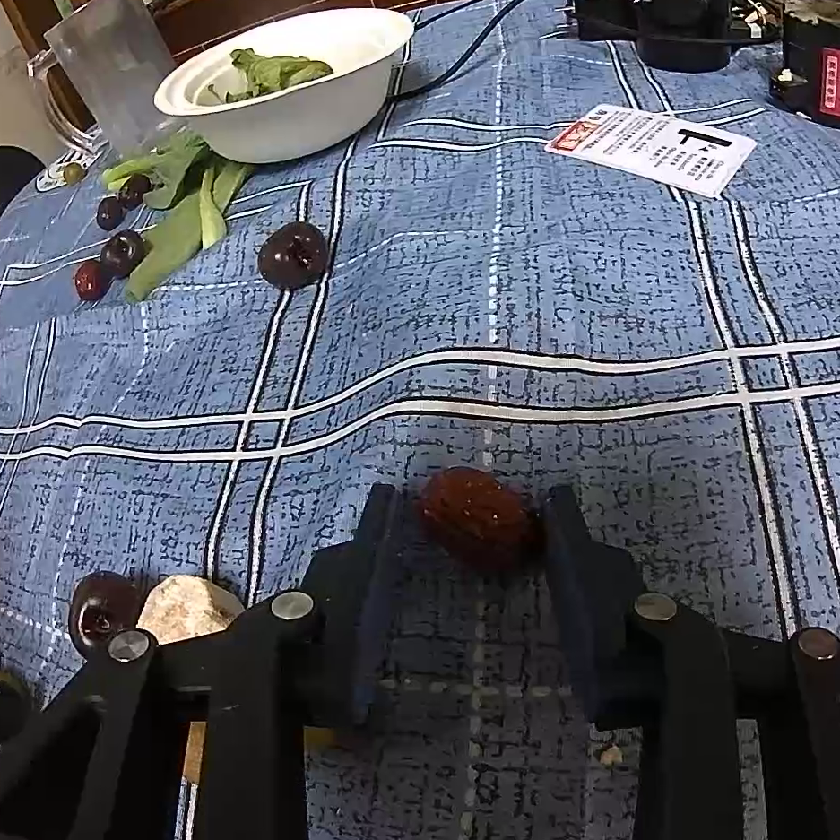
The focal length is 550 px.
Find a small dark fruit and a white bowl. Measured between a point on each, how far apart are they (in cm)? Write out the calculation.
Small dark fruit: pixel (297, 251), depth ≈ 20.0 cm
White bowl: pixel (297, 121), depth ≈ 24.6 cm
Offset across the image ≈ 7.9 cm
Depth offset = 24.6 - 20.0 = 4.6 cm
Straight-line distance = sqrt(offset across the image^2 + depth offset^2) = sqrt(7.9^2 + 4.6^2) = 9.1 cm
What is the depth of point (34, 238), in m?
0.355
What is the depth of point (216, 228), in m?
0.250
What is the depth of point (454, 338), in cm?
17.0
